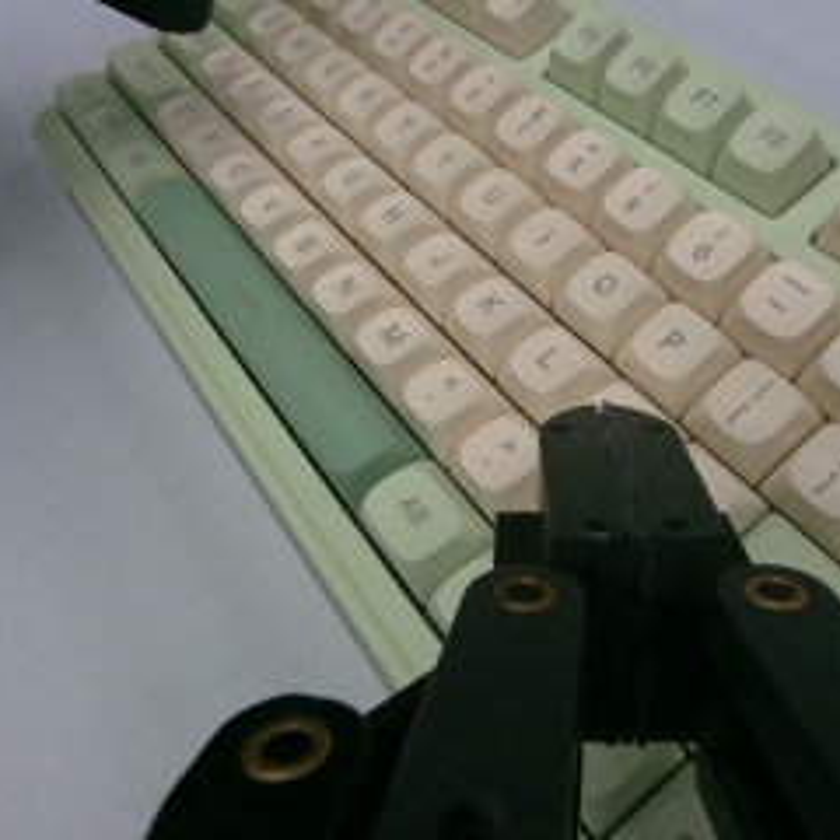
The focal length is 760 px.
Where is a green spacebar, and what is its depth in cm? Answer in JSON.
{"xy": [358, 442], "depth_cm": 14.6}
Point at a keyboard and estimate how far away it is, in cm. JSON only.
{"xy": [467, 218], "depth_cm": 17.0}
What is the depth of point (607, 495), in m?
0.082
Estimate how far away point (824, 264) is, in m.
0.147
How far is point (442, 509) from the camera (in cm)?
13.5
